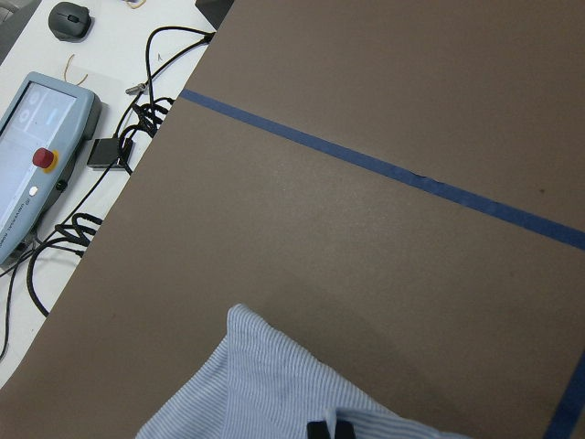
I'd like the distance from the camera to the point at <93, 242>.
About 16.7 inches.
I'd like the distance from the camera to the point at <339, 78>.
About 14.1 inches.
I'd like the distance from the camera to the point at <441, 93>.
About 12.3 inches.
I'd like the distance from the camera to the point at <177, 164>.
About 16.1 inches.
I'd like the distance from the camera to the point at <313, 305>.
About 11.8 inches.
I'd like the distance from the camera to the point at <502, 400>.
About 9.2 inches.
